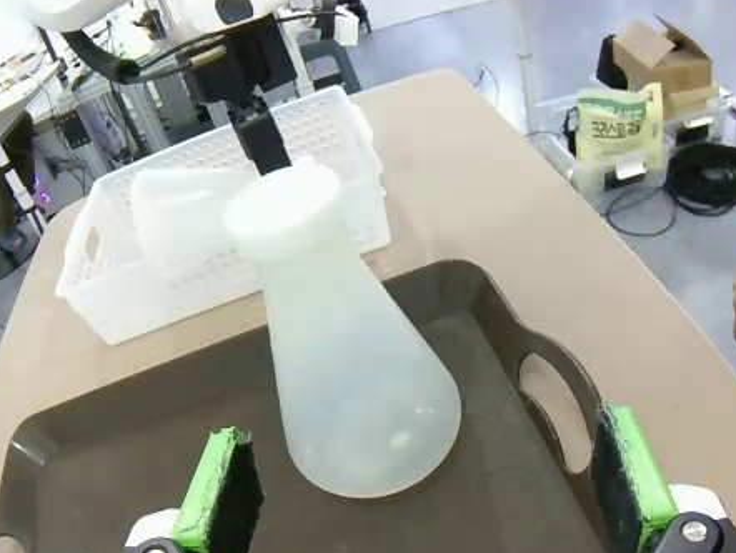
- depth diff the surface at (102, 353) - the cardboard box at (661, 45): -134.7 cm
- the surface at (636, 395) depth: 32.3 cm
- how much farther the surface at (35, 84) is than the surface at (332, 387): 177.6 cm
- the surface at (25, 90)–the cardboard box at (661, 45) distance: 235.9 cm
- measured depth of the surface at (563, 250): 43.7 cm
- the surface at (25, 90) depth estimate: 200.0 cm
